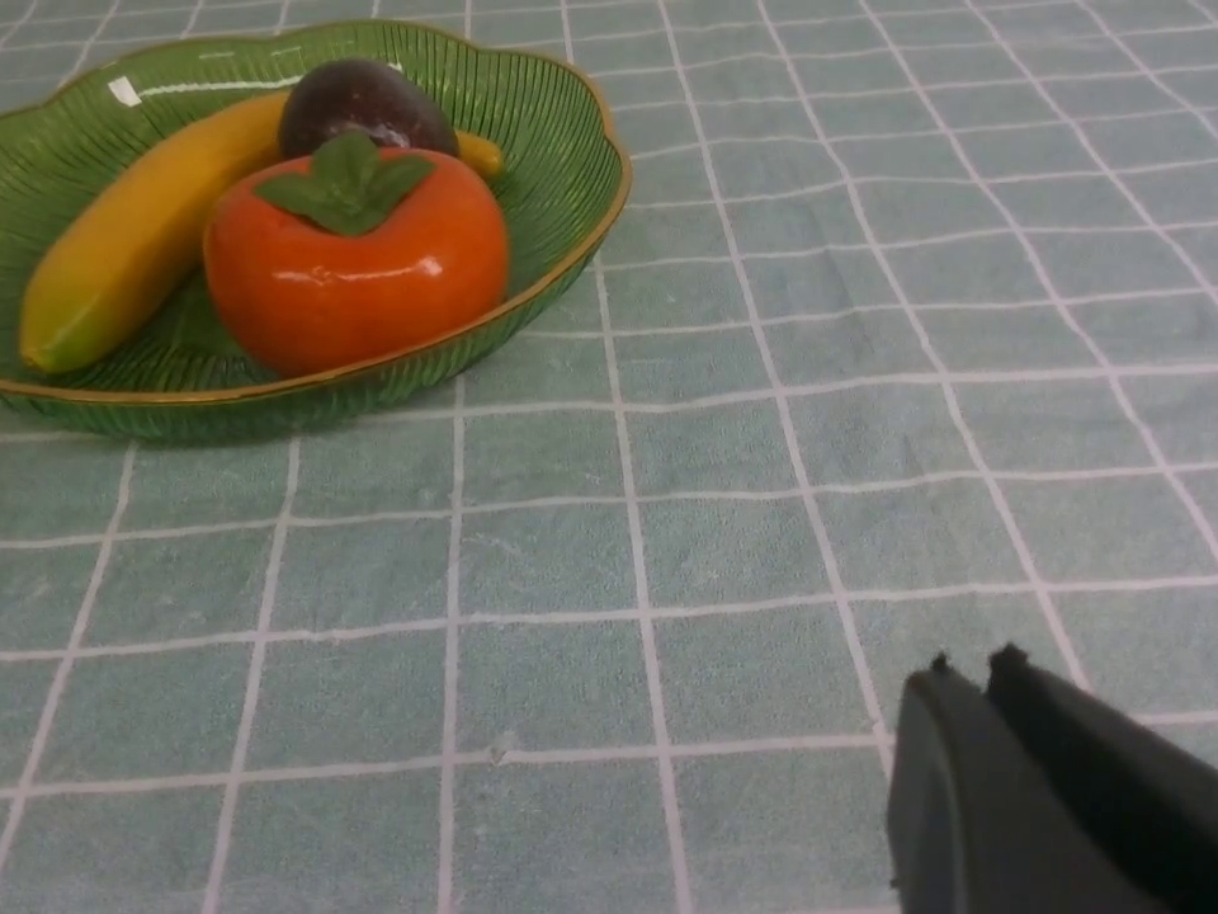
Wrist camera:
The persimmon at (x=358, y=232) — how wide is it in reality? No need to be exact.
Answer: Maybe 9 cm.
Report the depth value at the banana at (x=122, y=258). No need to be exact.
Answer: Depth: 37 cm.
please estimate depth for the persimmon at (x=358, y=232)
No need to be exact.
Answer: The camera is 32 cm from the persimmon at (x=358, y=232).
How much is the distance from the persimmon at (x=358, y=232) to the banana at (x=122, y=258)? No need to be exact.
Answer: Best guess: 10 cm.
